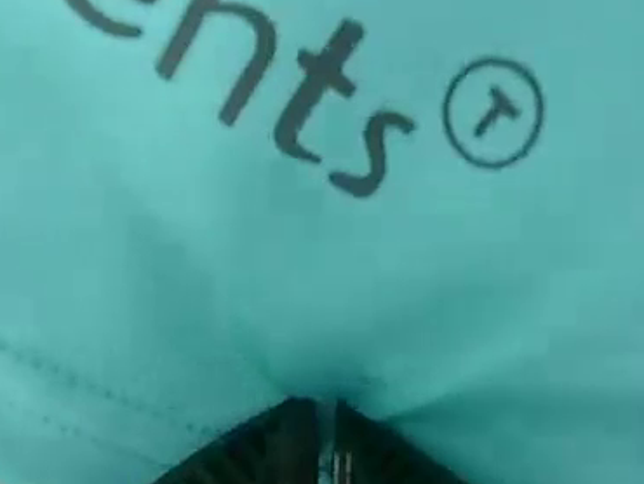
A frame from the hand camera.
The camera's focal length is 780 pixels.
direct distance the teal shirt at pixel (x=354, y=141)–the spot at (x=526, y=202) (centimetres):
2
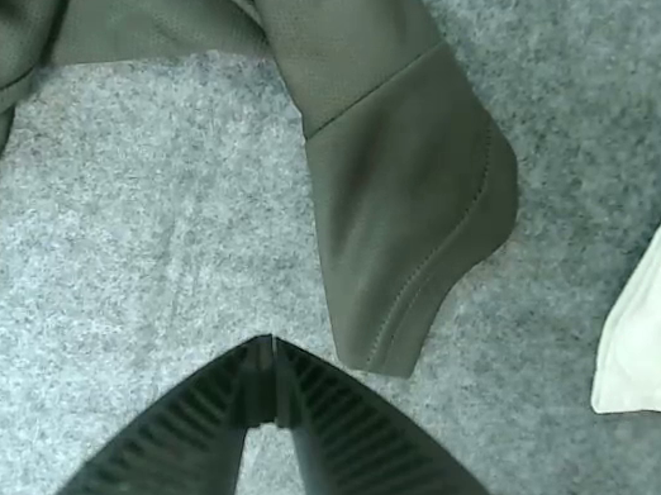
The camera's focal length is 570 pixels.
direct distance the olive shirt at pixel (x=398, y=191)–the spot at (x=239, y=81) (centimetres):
6
